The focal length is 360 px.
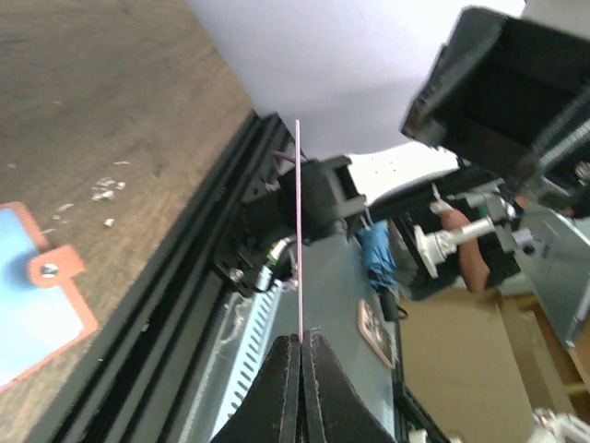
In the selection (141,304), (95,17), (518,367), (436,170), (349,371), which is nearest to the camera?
(141,304)

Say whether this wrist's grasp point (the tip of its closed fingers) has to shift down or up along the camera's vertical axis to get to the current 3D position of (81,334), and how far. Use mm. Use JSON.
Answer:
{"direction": "down", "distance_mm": 41}

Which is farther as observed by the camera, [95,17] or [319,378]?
[95,17]

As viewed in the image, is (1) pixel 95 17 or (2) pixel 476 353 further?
(2) pixel 476 353

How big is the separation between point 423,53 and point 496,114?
486 millimetres

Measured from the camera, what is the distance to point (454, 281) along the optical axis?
1.56 metres

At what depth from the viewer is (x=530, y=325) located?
3088 millimetres

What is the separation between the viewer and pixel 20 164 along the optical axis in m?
0.26

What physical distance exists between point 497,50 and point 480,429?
3.01 m

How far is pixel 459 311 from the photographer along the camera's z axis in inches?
127.83

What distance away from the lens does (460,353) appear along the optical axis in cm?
293.9

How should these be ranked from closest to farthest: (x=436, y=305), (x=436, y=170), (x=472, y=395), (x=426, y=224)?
(x=436, y=170) → (x=426, y=224) → (x=472, y=395) → (x=436, y=305)

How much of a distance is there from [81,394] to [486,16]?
12.66 inches

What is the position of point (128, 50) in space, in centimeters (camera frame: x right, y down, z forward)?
(-19.2, -19.7, 40.3)

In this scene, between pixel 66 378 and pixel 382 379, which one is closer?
pixel 66 378

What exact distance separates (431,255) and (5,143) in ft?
4.43

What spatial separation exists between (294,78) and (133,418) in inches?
22.79

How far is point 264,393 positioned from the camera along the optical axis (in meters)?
0.06

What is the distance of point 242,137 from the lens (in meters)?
0.57

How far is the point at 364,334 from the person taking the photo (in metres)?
0.67

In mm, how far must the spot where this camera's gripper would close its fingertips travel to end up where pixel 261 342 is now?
338

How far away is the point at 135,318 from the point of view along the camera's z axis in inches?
11.82

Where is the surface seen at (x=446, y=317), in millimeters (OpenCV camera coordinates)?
(1330, 829, 3231)

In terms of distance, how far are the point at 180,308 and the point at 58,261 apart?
12.4 cm

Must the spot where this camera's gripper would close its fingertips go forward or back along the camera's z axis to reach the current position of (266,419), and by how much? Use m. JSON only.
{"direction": "back", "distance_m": 0.040}

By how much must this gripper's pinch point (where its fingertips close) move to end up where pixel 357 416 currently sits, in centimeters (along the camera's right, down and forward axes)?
(0.8, -0.5, -4.0)

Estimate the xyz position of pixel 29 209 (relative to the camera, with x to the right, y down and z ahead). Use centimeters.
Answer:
(-19.2, -1.0, 25.4)
